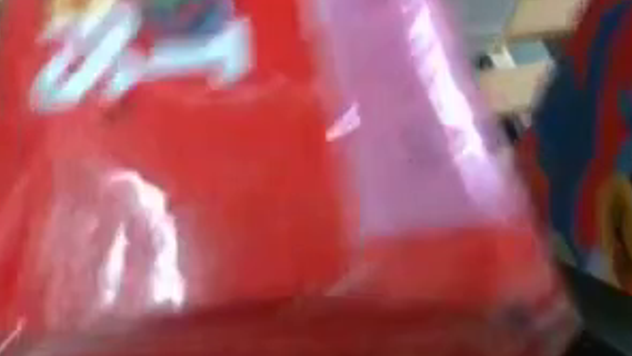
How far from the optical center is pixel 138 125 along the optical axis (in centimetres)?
6.4

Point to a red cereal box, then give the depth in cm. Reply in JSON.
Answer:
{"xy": [223, 112], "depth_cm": 6.4}

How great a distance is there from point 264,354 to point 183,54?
30 mm

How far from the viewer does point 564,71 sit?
0.447 ft

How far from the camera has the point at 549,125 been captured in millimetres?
145

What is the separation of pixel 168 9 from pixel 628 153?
0.281ft

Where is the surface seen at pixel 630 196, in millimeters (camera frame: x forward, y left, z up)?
(125, -52, -3)

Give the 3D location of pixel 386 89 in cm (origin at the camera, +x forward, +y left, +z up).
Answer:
(6.6, -0.6, 0.8)

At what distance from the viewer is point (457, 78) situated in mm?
68

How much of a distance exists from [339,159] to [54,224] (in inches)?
1.01

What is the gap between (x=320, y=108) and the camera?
6.5 centimetres

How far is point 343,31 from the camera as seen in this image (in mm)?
70

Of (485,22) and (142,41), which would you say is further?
(485,22)

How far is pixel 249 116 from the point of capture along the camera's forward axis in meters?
0.06

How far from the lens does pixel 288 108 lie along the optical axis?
0.07 metres

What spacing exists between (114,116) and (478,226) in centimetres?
3.4

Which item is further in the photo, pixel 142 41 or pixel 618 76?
pixel 618 76

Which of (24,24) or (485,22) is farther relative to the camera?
(485,22)
